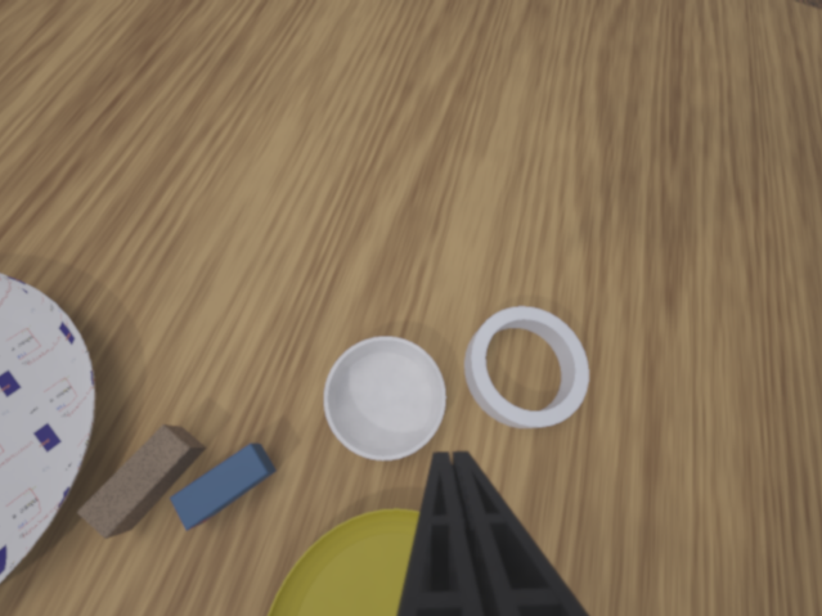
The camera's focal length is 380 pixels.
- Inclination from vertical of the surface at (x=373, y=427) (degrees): 90 deg
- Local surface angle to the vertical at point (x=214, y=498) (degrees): 89 deg
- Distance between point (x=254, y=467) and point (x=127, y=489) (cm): 8 cm
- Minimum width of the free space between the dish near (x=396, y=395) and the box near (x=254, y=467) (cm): 5 cm
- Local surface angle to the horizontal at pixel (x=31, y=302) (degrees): 39 deg
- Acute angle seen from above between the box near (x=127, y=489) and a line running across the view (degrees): 53 deg
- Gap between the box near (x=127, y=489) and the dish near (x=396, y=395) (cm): 9 cm
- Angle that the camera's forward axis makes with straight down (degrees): 21 deg
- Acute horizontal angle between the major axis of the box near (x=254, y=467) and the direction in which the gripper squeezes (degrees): 35 deg
